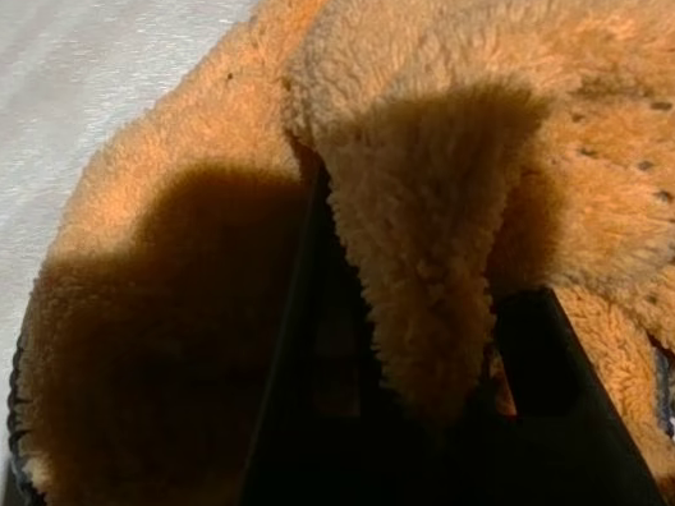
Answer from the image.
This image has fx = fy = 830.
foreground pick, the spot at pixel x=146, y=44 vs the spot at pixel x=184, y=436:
The spot at pixel x=184, y=436
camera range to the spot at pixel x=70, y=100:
5.9 inches
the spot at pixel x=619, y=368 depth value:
4.6 inches
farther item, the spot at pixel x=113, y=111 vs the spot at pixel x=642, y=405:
The spot at pixel x=113, y=111
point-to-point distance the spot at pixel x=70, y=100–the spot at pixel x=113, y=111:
0.3 inches
